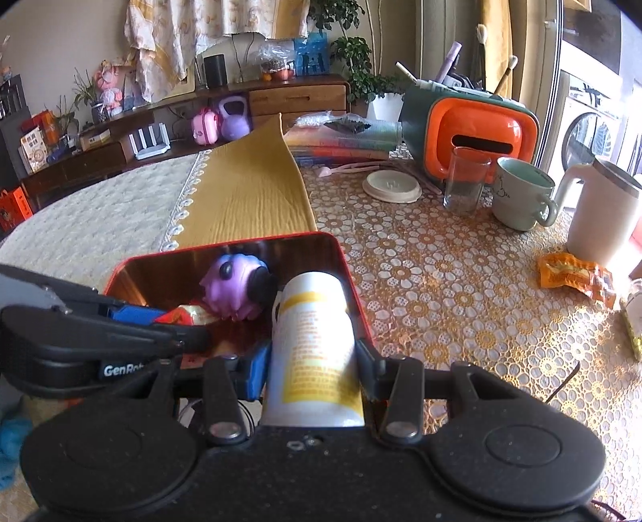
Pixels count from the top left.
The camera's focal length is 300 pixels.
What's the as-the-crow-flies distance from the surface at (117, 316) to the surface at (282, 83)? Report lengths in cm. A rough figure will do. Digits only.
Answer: 157
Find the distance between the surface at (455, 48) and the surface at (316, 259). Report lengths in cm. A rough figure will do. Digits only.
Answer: 38
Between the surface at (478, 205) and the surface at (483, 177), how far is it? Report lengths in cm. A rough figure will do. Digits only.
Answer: 5
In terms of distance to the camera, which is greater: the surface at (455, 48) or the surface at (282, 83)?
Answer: surface at (282, 83)
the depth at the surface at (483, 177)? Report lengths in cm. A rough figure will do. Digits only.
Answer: 33
